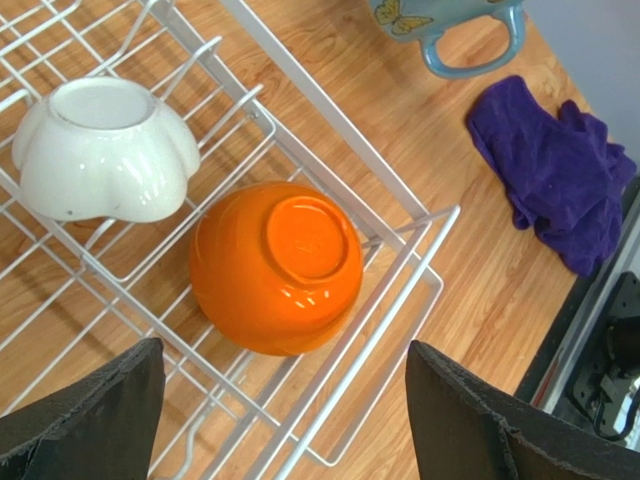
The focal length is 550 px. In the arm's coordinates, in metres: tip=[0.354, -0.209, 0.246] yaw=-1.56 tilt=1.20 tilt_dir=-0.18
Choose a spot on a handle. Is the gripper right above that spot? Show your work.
Handle: pixel (509, 14)
Spot straight below the gripper: (125, 405)
Offset right in the image ~ 0.240 m
Offset up in the image ~ 0.298 m
Image right, in the arm's axes = (cos(yaw), sin(yaw)) = (cos(-1.56), sin(-1.56)) = (0.011, -1.000)
Image up, in the arm's axes = (-sin(yaw), cos(yaw)) = (1.000, 0.011)
Move = offset right * image right + offset up * image up = 0.240 * (0.011, -1.000) + 0.298 * (1.000, 0.011) = (0.301, -0.237) m
New position = tip + move = (0.354, -0.209) + (0.301, -0.237) = (0.655, -0.446) m
Length of the move = sqrt(0.301**2 + (-0.237)**2) = 0.383 m
Lined up (within 0.02 m)? 0.383 >= 0.02, so no
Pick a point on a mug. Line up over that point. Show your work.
Mug: pixel (419, 6)
Spot straight below the gripper: (125, 405)
Offset right in the image ~ 0.188 m
Offset up in the image ~ 0.321 m
Image right, in the arm's axes = (cos(yaw), sin(yaw)) = (cos(-1.56), sin(-1.56)) = (0.011, -1.000)
Image up, in the arm's axes = (-sin(yaw), cos(yaw)) = (1.000, 0.011)
Move = offset right * image right + offset up * image up = 0.188 * (0.011, -1.000) + 0.321 * (1.000, 0.011) = (0.323, -0.184) m
New position = tip + move = (0.354, -0.209) + (0.323, -0.184) = (0.677, -0.393) m
Length of the move = sqrt(0.323**2 + (-0.184)**2) = 0.372 m
Lined up before moving (within 0.02 m)? 0.372 >= 0.02, so no
